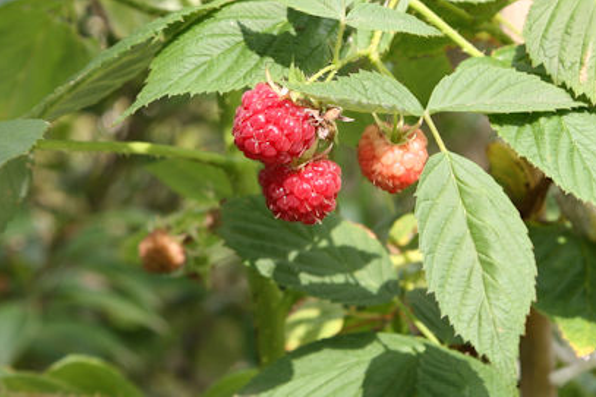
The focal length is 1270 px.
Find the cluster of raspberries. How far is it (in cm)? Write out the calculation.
Pixel: (308, 167)
Endpoints: (233, 136), (416, 179)
Apparent span = √((416 - 233)² + (179 - 136)²) = 188 px
True span ≈ 4.2 cm
Distance from the camera = focal length × true span / apparent span = 1270 × 4.2 / 188 = 28.4 cm
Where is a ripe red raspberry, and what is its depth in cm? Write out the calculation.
Pixel: (271, 126)
Endpoints: (239, 106), (308, 148)
Apparent span = √((308 - 239)² + (148 - 106)²) = 81 px
True span ≈ 1.7 cm
Distance from the camera = focal length × true span / apparent span = 1270 × 1.7 / 81 = 26.7 cm
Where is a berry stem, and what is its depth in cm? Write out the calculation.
Pixel: (139, 150)
Endpoints: (37, 142), (242, 161)
Apparent span = √((242 - 37)² + (161 - 142)²) = 206 px
True span ≈ 5.5 cm
Distance from the camera = focal length × true span / apparent span = 1270 × 5.5 / 206 = 33.9 cm
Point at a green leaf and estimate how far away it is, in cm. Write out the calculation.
Pixel: (476, 255)
Endpoints: (444, 153), (511, 372)
Apparent span = √((511 - 444)² + (372 - 153)²) = 229 px
True span ≈ 4.9 cm
Distance from the camera = focal length × true span / apparent span = 1270 × 4.9 / 229 = 27.2 cm
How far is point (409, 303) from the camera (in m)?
0.36
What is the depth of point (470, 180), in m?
0.28
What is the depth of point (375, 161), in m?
0.29
